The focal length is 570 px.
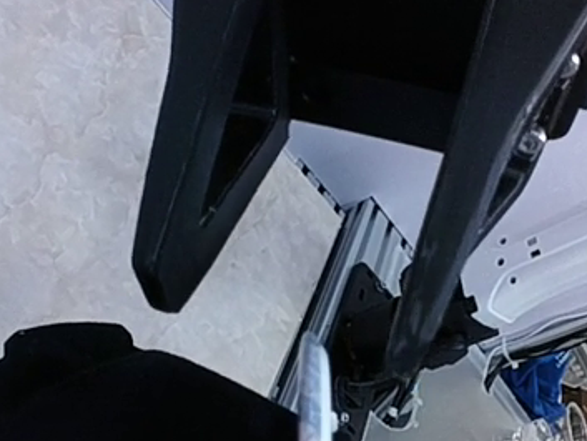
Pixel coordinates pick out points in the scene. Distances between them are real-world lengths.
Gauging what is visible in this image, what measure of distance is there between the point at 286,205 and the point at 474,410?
365 millimetres

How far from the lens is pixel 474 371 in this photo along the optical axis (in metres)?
0.726

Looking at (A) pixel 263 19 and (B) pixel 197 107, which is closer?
(B) pixel 197 107

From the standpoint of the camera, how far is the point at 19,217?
0.351 meters

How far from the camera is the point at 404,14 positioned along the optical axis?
117 mm

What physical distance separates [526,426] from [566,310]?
0.187 metres

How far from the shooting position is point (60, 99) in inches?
16.41

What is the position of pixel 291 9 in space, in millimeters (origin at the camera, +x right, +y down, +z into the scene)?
(0, -47, 123)

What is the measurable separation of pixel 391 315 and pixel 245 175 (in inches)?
16.15

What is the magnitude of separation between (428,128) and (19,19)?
1.308ft

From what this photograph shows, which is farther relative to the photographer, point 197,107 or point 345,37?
point 345,37

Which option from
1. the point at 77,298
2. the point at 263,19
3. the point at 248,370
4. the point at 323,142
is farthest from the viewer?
the point at 323,142

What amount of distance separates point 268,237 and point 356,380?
154mm

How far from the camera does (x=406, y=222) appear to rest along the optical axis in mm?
724

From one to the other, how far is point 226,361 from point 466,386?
0.387 metres

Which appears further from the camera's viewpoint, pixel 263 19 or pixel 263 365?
pixel 263 365

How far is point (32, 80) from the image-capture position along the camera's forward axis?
40.3 centimetres

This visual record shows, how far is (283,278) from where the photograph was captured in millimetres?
525

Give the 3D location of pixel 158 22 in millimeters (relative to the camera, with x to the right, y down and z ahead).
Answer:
(-133, -197, 548)

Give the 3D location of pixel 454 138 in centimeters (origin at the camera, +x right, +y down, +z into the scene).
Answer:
(2.3, -1.2, 8.1)

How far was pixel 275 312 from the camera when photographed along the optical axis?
49.8cm

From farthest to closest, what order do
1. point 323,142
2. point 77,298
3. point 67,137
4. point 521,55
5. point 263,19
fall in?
point 323,142, point 67,137, point 77,298, point 263,19, point 521,55

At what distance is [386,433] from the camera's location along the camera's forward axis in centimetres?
53.7
